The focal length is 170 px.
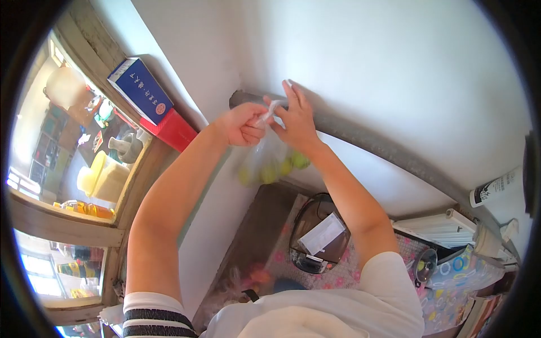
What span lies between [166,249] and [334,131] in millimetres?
403

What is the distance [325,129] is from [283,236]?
67.5cm

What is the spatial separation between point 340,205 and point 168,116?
42.9 cm

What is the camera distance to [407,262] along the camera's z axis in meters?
0.76

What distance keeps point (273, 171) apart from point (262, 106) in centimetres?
26.1

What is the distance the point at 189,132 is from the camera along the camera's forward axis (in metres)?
0.40

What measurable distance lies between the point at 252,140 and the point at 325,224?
0.52 meters

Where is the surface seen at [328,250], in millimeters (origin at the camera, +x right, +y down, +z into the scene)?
(241, 327, 666)

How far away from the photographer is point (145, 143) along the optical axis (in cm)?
43.0

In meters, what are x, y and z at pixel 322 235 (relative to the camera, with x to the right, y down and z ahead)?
(0.214, 0.255, 0.678)

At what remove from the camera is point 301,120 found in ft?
1.13

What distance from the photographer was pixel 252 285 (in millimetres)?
1227

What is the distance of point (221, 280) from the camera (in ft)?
4.00

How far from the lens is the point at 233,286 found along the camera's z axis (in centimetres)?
119.1

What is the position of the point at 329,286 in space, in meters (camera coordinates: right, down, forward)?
(0.325, 0.633, 0.797)

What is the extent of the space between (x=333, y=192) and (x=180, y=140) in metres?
0.39

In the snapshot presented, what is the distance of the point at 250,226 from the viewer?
129.1 cm

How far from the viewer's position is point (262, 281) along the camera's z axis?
1.25 m
